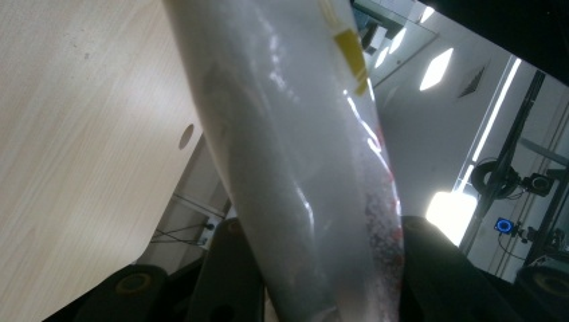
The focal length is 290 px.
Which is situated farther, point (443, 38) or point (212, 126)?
point (443, 38)

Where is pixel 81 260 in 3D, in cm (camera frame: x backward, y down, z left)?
(-36.1, 12.5, 25.3)

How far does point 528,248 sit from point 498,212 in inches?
13.87

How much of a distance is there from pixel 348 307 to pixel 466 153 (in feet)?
10.900

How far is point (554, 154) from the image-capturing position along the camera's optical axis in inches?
104.26

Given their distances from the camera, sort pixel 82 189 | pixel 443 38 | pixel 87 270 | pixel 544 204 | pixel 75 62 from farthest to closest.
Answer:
pixel 443 38
pixel 544 204
pixel 87 270
pixel 82 189
pixel 75 62

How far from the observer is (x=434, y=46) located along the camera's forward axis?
348.1cm

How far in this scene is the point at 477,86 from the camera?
2.974 m

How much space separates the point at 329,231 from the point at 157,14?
28.3 cm

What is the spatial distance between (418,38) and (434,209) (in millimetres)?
2123

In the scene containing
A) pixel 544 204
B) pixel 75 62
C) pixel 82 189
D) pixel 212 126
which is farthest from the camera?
pixel 544 204

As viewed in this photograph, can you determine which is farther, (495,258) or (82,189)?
(495,258)

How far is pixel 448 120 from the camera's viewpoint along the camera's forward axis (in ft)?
10.157

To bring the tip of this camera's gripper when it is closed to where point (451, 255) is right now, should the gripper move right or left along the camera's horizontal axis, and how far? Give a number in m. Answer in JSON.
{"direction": "right", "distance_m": 0.029}

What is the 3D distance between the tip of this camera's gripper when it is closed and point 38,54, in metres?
0.182

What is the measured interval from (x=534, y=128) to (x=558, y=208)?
2.481 feet

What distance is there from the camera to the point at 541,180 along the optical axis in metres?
2.404

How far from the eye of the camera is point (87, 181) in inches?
11.44

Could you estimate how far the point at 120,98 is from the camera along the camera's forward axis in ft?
0.899

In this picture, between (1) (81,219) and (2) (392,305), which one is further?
(1) (81,219)

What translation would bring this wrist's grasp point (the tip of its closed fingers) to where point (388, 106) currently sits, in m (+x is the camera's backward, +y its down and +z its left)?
(-3.583, -0.696, -1.318)

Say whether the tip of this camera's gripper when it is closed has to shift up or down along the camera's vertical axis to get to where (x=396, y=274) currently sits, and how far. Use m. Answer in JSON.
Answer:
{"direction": "down", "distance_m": 0.019}

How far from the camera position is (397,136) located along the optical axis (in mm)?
3510

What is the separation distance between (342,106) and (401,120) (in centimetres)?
376.7

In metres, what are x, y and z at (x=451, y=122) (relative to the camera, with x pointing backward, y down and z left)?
(-3.062, -0.403, -1.769)

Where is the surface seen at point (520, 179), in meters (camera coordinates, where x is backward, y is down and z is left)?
(-2.529, 0.159, -2.064)

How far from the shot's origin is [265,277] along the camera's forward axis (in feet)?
0.214
